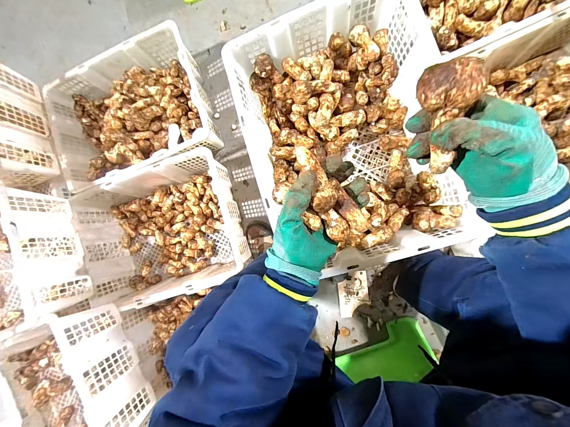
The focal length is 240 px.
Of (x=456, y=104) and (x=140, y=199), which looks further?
(x=140, y=199)

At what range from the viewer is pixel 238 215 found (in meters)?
0.768

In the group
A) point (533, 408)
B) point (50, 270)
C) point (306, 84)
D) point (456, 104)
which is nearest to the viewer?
point (533, 408)

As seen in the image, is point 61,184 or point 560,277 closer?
point 560,277

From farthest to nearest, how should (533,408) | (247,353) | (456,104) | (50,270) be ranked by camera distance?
(50,270) → (247,353) → (456,104) → (533,408)

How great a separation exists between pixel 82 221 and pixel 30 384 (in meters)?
0.511

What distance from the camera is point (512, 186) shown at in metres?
0.206

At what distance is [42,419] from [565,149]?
1608mm

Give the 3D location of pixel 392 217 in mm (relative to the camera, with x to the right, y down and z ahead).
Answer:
(228, 8, 510)

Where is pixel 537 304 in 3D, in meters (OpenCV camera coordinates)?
(0.234, 0.084, 0.222)

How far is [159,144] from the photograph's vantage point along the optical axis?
71.1 centimetres

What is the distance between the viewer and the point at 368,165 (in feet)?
1.855

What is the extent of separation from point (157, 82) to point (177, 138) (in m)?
0.193

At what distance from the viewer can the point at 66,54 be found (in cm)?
87.4

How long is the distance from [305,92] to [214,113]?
1.398 ft

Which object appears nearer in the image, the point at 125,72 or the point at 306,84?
the point at 306,84

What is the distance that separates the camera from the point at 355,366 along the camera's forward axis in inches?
24.35

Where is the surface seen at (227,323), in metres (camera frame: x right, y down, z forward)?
(-0.062, 0.119, 0.258)

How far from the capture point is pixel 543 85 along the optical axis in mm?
603

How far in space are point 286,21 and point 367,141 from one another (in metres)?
0.298

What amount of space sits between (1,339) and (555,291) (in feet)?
3.185

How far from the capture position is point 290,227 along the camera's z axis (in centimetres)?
26.4

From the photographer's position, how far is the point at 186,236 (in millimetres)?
778
